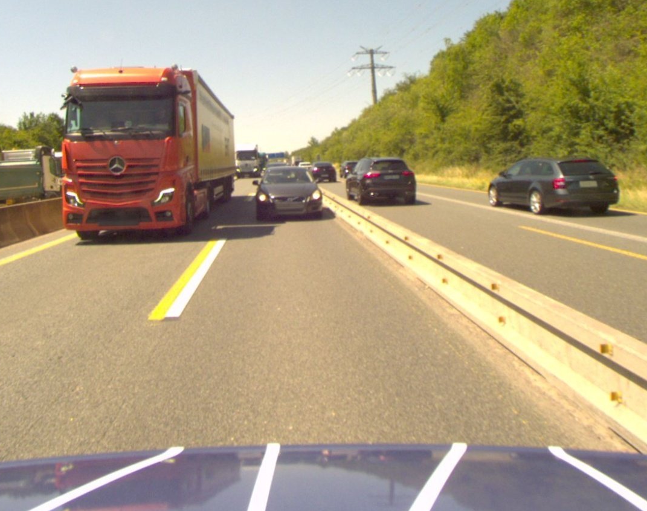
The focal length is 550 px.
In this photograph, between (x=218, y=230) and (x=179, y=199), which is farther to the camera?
(x=218, y=230)

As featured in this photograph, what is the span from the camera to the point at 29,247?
11.7m

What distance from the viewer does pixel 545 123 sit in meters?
26.6

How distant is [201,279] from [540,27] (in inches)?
1571

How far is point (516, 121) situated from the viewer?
29401 mm

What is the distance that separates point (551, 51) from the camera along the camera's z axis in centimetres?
3214

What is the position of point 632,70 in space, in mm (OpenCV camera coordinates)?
(11243, -6893, 20579)

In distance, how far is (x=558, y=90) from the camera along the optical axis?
27696 millimetres

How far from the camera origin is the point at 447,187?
29757mm

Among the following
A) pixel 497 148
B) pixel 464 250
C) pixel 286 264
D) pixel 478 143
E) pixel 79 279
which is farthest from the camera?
pixel 478 143

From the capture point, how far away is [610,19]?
26.5 m

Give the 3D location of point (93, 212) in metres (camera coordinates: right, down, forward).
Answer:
(-4.70, -0.86, 10.70)

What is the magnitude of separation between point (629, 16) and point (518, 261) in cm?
2511

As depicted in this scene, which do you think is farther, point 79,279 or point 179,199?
point 179,199

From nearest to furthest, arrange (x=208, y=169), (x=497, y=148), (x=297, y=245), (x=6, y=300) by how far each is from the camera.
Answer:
(x=6, y=300) → (x=297, y=245) → (x=208, y=169) → (x=497, y=148)

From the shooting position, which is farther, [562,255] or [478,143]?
[478,143]

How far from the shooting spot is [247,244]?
1134cm

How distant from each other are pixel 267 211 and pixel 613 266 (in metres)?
8.23

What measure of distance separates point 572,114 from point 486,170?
9.68 meters

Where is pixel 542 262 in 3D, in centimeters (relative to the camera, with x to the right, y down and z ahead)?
(331, 4, 895)

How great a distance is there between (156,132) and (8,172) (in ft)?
37.5

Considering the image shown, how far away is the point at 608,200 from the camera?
1166 centimetres

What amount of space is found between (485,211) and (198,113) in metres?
9.02
